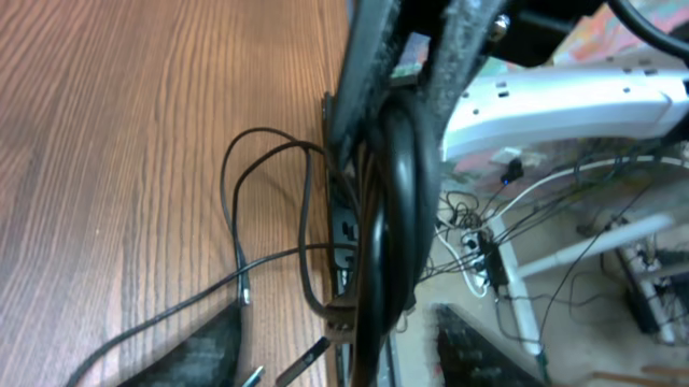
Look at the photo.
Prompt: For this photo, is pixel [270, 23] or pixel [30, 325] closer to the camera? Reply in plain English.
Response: Pixel [30, 325], by the look of it.

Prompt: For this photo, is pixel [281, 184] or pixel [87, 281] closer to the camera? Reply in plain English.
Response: Pixel [87, 281], by the look of it.

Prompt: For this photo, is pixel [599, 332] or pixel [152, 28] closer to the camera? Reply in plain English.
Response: Pixel [152, 28], by the look of it.

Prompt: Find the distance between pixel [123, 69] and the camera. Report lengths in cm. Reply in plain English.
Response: Estimated at 40.4 centimeters.

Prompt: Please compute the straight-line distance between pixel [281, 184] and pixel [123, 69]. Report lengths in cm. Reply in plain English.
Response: That's roughly 22.8 centimeters.

